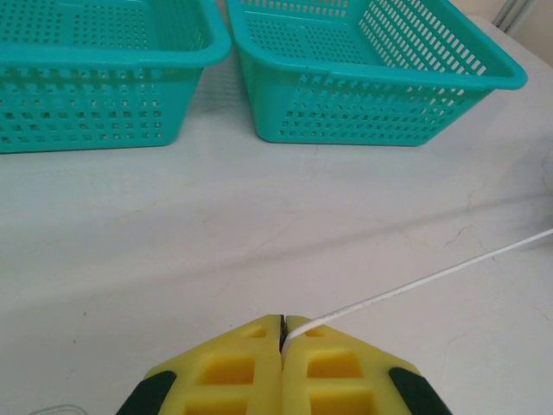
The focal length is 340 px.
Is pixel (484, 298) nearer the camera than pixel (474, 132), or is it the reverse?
pixel (484, 298)
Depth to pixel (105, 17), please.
approximately 0.404 m
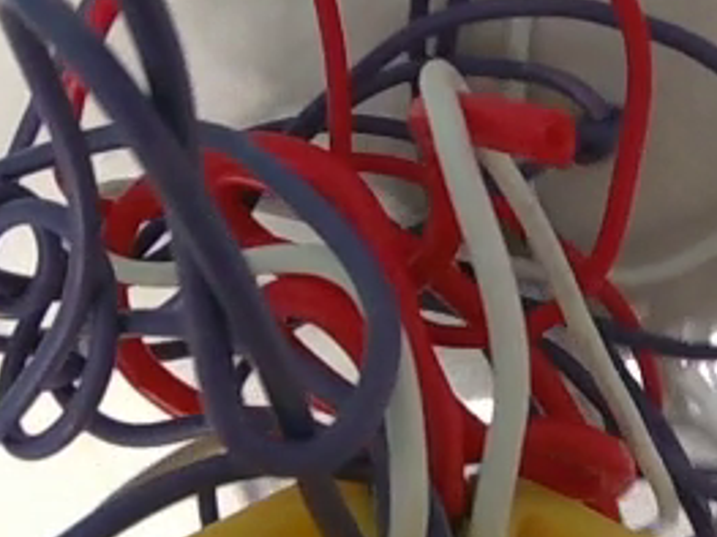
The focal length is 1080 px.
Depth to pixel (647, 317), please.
approximately 0.107 m
